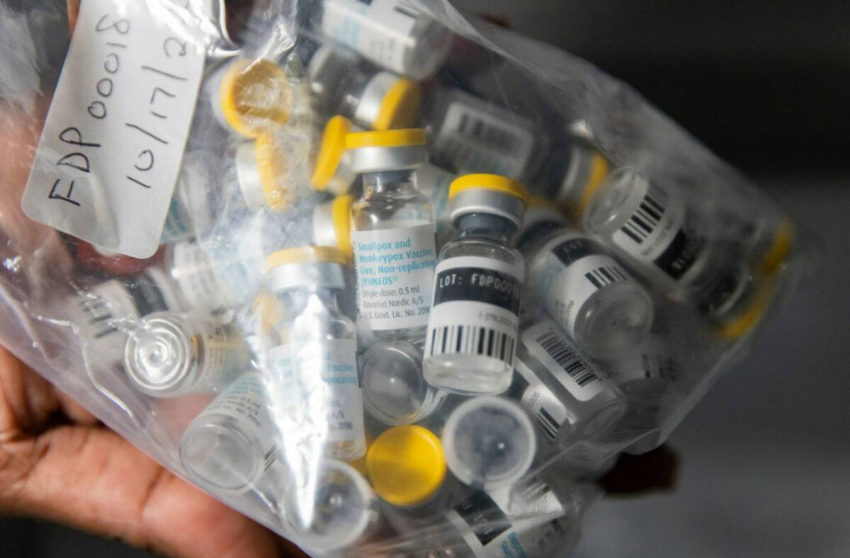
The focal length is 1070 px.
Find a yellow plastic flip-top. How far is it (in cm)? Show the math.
Pixel: (385, 139)
Edges: (345, 141), (424, 136)
Span in the image = sqrt((424 - 345)**2 + (141 - 136)**2) = 79 px
Actual span ~ 1.3 cm
Distance from the camera = focal length * actual span / span in the image = 1070 * 1.3 / 79 = 17.6 cm
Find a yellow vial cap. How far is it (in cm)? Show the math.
Pixel: (304, 256)
Edges: (266, 259), (344, 254)
Span in the image = sqrt((344 - 266)**2 + (259 - 254)**2) = 78 px
Actual span ~ 1.3 cm
Distance from the camera = focal length * actual span / span in the image = 1070 * 1.3 / 78 = 17.8 cm
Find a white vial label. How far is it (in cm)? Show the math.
Pixel: (394, 276)
Edges: (389, 328), (400, 228)
Span in the image = sqrt((400 - 389)**2 + (328 - 228)**2) = 101 px
Actual span ~ 1.7 cm
Distance from the camera = focal length * actual span / span in the image = 1070 * 1.7 / 101 = 18.0 cm
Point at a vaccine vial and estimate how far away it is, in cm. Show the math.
Pixel: (477, 289)
Edges: (464, 393), (491, 174)
Span in the image = sqrt((491 - 464)**2 + (393 - 174)**2) = 221 px
Actual span ~ 3.7 cm
Distance from the camera = focal length * actual span / span in the image = 1070 * 3.7 / 221 = 17.9 cm
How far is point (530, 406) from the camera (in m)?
0.188
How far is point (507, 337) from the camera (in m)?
0.176
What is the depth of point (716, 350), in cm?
19.6
